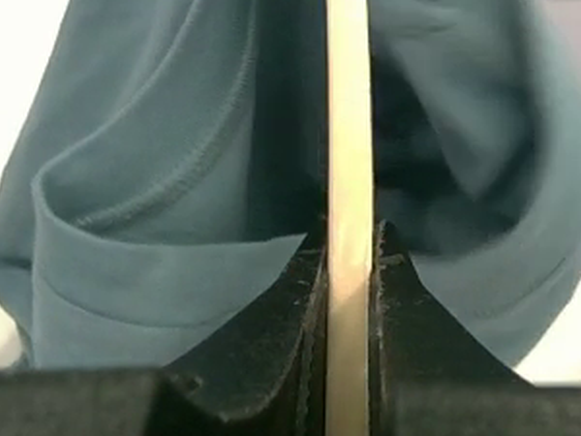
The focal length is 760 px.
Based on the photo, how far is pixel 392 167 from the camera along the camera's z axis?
0.626ft

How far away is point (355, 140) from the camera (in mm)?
122

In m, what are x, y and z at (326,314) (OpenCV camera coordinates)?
(0.006, 0.014, 0.115)

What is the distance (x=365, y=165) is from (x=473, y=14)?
62mm

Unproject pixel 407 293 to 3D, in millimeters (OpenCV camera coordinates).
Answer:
(17, 11, 112)

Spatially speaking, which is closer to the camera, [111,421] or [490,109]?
[111,421]

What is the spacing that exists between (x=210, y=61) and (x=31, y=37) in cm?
46.9

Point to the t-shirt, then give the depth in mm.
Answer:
(177, 111), 195 mm

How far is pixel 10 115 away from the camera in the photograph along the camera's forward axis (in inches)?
21.57

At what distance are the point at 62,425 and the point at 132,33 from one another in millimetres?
185

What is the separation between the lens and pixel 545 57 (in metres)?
0.16

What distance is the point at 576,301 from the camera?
23.06 inches

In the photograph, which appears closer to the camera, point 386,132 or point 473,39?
point 473,39

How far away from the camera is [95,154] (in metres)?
0.20

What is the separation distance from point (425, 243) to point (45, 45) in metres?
0.50

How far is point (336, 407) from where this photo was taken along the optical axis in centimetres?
10.8

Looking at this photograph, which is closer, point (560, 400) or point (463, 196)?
point (560, 400)

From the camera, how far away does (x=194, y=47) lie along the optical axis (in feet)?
0.61
